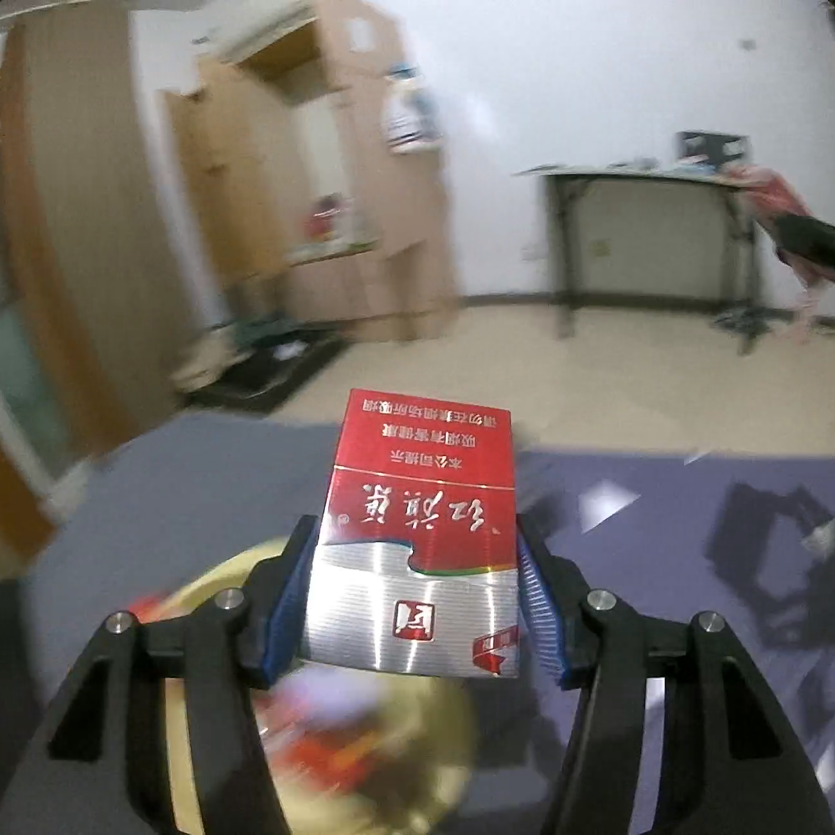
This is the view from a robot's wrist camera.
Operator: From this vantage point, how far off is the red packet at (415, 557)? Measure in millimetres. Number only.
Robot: 103
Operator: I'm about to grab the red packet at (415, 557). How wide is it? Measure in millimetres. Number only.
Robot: 56
